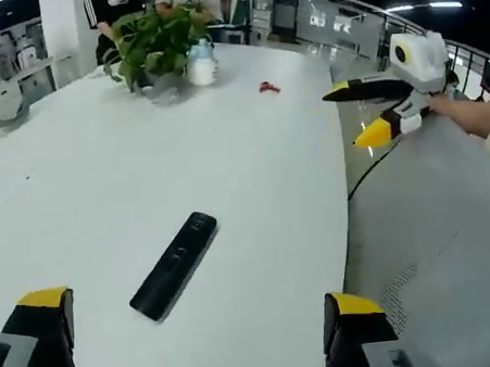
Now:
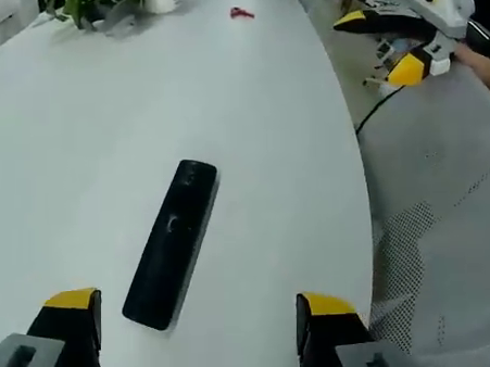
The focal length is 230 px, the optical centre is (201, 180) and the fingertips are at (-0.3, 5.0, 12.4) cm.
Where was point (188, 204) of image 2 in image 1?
[192, 241]
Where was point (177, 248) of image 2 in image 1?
[179, 268]
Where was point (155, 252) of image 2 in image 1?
[163, 268]
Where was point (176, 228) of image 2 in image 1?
[181, 256]
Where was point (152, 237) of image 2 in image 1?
[163, 259]
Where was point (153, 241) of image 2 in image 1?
[163, 262]
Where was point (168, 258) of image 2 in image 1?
[171, 274]
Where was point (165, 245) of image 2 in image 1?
[171, 265]
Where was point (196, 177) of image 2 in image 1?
[201, 224]
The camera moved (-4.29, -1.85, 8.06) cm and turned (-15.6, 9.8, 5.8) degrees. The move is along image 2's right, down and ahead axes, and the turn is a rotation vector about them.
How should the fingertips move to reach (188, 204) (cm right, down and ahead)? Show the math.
Match in image 1: (192, 241)
Lens distortion: small
Corrected for the turn = (192, 241) rotated by (15.6, -9.8, -5.8) degrees = (156, 180)
Parallax in x = 156 - 188 = -32 px
Pixels from centre = 156 - 201 = -45 px
Depth = (focal length * move right - pixels from centre * move ahead) / parallax = (230 * (-4.29) - (-45) * 8.06) / (-32) = (-986.7 - (-362.7)) / (-32) = -624 / (-32) = 19.5 cm
Right of the camera = (x - centre x) * depth / focal length = (188 - 201) * 19.5 / 230 = -1.1 cm
Down from the camera = (y - centre y) * depth / focal length = (204 - 180) * 19.5 / 230 = 2.0 cm
Offset = (right, down, depth) - fingertips = (-1.1, 2.0, 19.5) - (-0.3, 5.0, 12.4) = (-0.8, -3.0, 7.1) cm
Between the fingers? no
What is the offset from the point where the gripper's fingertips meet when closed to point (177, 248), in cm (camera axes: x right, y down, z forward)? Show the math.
Match in image 1: (179, 268)
Lens distortion: too large to triangulate
Depth by eye ≈ 17.4 cm
Right of the camera ≈ -1.9 cm
Down from the camera ≈ 5.3 cm
Offset = (right, down, depth) - fingertips = (-1.9, 5.3, 17.4) - (-0.3, 5.0, 12.4) = (-1.6, 0.3, 5.0) cm
Between the fingers? no
